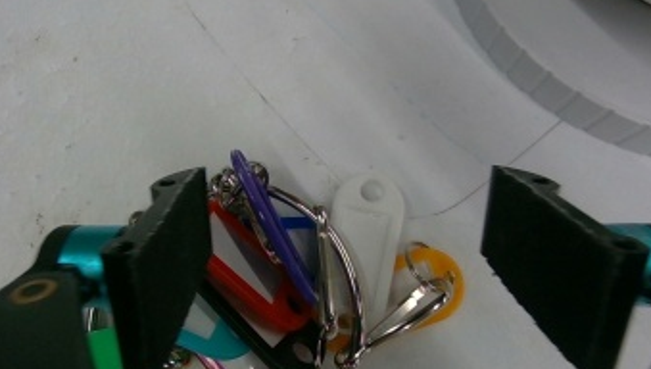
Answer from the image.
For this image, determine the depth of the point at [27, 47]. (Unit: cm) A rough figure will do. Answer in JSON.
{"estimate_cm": 16}
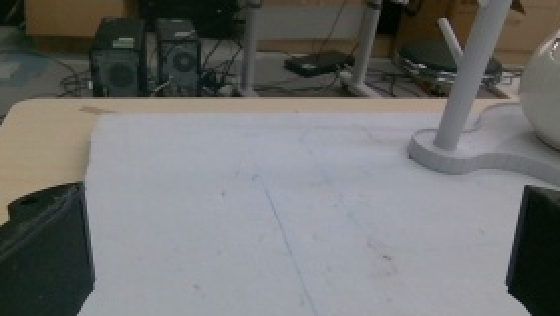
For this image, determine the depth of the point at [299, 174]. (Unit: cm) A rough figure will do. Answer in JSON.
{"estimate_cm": 35}
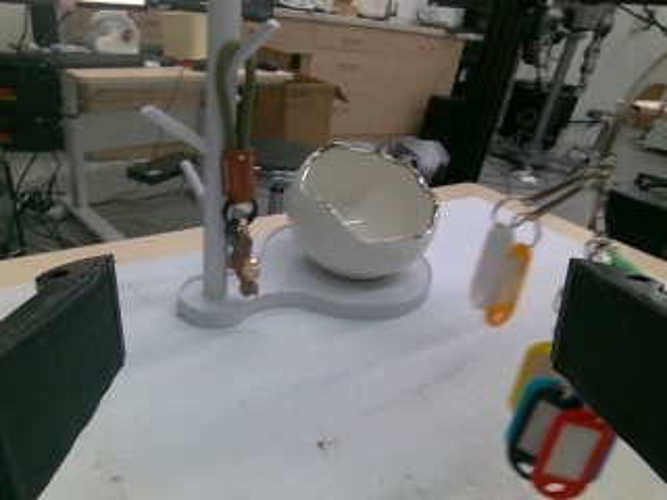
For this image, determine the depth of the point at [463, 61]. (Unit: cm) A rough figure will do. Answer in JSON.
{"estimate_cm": 357}
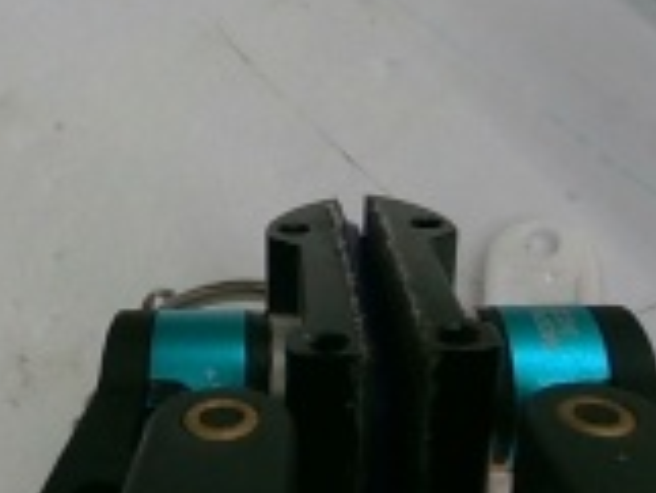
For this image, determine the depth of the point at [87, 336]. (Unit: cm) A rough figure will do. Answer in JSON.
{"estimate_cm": 20}
